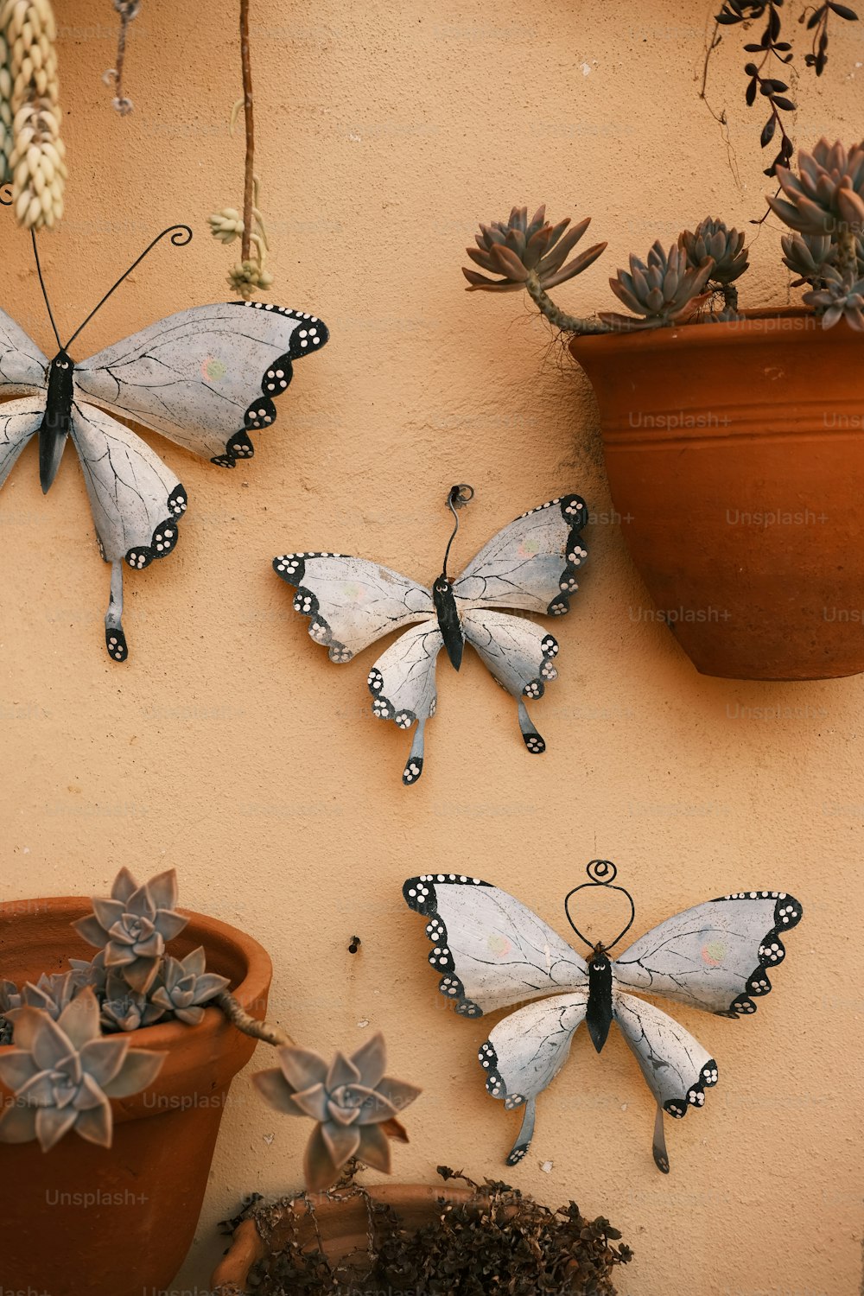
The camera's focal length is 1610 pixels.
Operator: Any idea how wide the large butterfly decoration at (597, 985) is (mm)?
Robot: 214mm.
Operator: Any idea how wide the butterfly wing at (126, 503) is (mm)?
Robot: 63mm.
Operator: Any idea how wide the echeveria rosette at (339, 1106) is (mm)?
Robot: 79mm.
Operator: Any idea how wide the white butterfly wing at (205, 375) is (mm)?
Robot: 104mm.
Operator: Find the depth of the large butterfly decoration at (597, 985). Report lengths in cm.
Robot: 107.0cm.
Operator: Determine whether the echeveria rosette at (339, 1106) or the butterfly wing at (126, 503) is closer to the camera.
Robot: The echeveria rosette.
